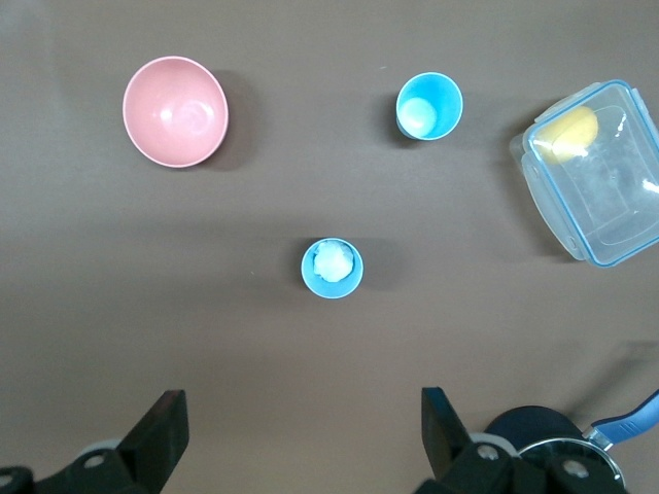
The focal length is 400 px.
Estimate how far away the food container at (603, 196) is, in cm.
48.8
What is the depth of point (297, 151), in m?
0.55
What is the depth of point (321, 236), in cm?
56.9
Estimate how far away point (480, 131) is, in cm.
53.8
